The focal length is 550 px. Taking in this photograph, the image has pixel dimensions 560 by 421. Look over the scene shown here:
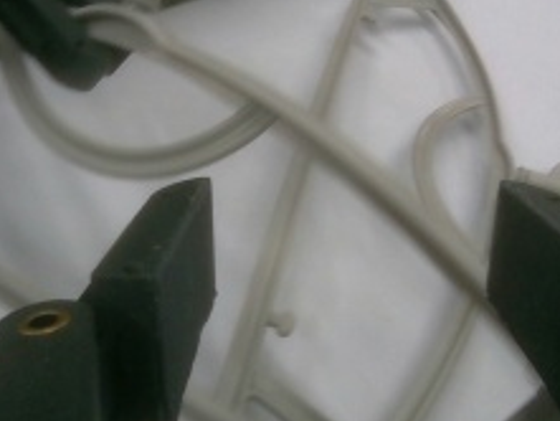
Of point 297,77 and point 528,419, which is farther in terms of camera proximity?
point 297,77

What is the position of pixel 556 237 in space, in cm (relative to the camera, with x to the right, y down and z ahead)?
(4.1, 0.4, 8.0)

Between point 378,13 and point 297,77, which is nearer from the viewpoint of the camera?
point 297,77

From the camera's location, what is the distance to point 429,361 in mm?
226

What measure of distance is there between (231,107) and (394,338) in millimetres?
162

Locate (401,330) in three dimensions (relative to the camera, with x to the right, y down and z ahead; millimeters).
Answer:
(52, 51, 234)

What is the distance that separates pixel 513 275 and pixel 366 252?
0.548 feet

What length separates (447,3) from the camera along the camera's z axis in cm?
36.4

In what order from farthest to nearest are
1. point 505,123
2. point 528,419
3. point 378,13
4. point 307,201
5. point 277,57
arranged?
point 378,13 → point 277,57 → point 505,123 → point 307,201 → point 528,419

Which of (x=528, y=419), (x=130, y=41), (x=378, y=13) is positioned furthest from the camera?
(x=378, y=13)

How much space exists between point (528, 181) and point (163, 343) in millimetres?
251

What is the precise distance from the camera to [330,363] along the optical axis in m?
0.225

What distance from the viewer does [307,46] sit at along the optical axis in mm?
359

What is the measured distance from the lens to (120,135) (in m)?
0.303

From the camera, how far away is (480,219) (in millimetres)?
272

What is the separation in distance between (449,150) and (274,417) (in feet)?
0.564

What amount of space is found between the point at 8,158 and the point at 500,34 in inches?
12.70

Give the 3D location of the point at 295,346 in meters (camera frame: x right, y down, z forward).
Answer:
(0.007, 0.055, 0.230)

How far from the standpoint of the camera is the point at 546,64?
353 mm

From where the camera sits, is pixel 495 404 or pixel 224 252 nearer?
pixel 495 404

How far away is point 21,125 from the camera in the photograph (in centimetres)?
30.7

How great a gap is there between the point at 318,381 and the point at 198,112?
16.8cm

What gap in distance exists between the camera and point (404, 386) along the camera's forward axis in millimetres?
220
